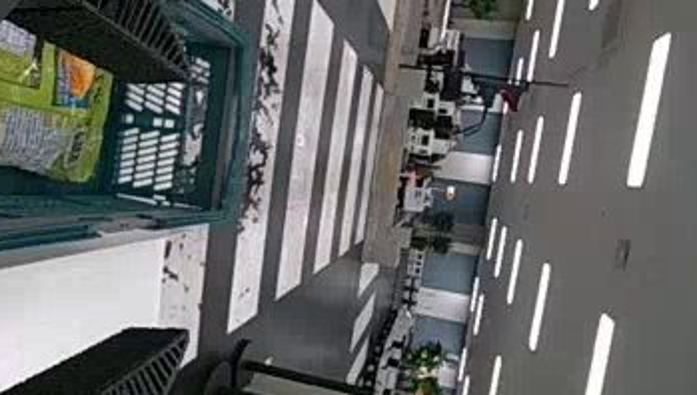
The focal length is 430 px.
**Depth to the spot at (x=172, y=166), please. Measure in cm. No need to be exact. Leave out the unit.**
49

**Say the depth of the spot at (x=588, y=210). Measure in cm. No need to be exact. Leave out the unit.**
474

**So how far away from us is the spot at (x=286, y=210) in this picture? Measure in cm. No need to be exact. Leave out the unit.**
323

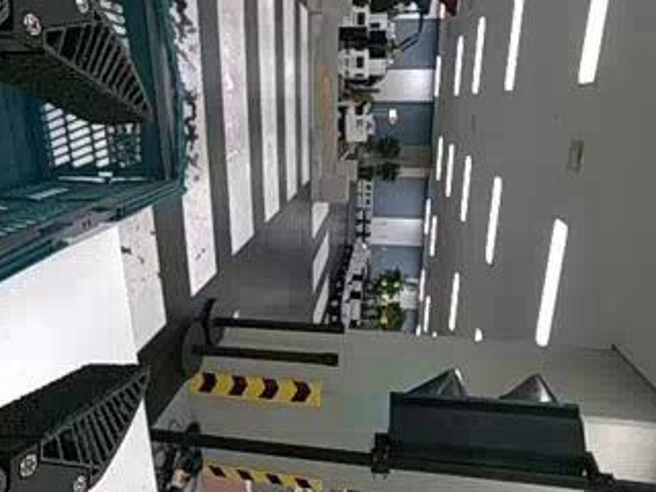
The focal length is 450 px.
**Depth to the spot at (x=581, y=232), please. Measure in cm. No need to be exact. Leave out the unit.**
360

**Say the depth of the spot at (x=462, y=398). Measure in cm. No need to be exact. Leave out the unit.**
176

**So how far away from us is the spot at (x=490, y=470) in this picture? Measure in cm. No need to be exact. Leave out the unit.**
165

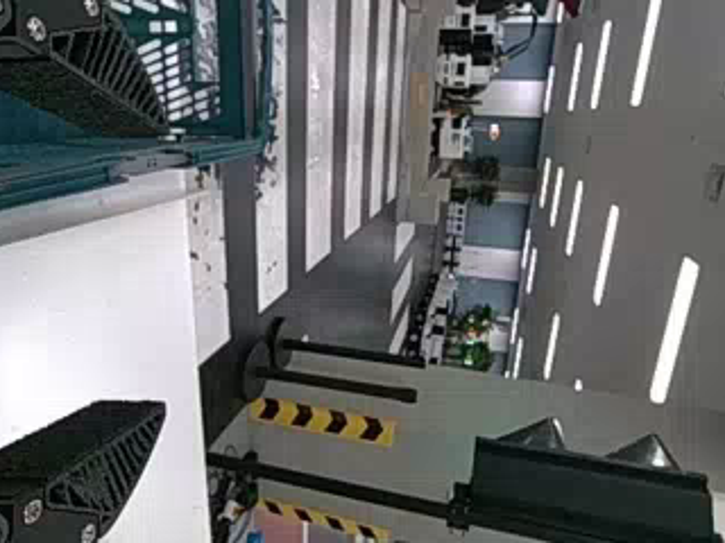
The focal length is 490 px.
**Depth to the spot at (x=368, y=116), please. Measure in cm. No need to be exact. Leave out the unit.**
449

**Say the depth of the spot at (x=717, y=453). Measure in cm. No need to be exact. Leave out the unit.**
242

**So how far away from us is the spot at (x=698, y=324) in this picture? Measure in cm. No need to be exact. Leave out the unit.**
351

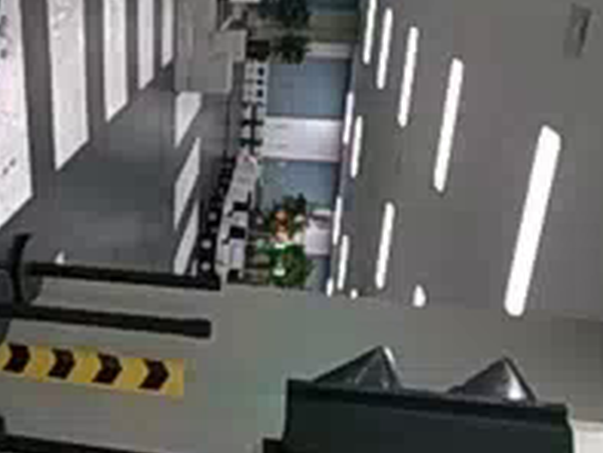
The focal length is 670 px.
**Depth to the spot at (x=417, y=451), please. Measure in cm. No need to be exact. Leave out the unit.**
183

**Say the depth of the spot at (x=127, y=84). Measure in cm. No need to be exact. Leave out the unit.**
442

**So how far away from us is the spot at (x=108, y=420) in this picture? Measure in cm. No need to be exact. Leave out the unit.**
262

